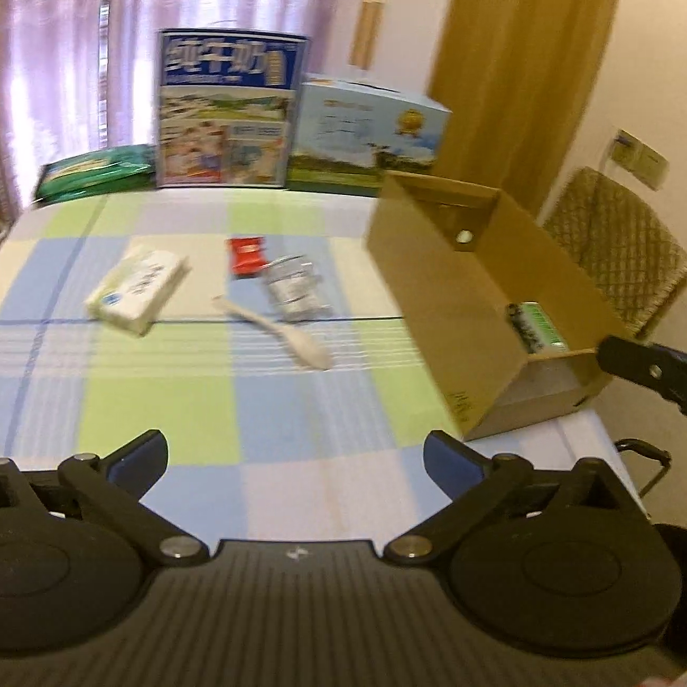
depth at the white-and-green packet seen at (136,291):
16.0 in.
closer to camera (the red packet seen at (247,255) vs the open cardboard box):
The open cardboard box.
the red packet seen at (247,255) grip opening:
1.8 in.
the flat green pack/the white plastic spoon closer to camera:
The white plastic spoon.
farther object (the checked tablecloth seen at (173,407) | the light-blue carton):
The light-blue carton.
